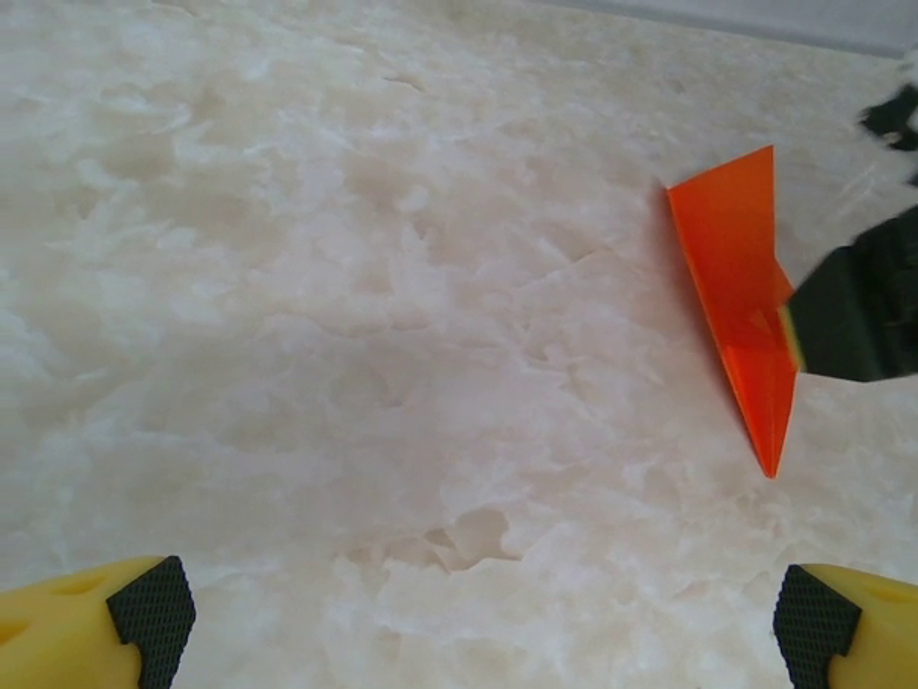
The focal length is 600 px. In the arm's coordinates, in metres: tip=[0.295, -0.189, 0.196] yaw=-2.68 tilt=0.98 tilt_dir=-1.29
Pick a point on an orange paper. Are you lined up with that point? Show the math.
Orange paper: at (721, 207)
Where the gripper would land if lowered straight down: (364, 658)
Offset right in the picture ≈ 0.191 m
Offset up in the picture ≈ 0.259 m
Picture right, in the arm's axes = (cos(yaw), sin(yaw)) = (cos(-2.68), sin(-2.68)) = (-0.895, -0.445)
Picture up, in the arm's axes = (-sin(yaw), cos(yaw)) = (0.445, -0.895)
Move = offset right * picture right + offset up * picture up = 0.191 * (-0.895, -0.445) + 0.259 * (0.445, -0.895) = (-0.056, -0.317) m
Target = tip + move = (0.295, -0.189) + (-0.056, -0.317) = (0.239, -0.506) m
Length of the move = sqrt((-0.056)^2 + (-0.317)^2) = 0.322 m
Lined up (within 0.02 m)? 0.322 >= 0.02, so no
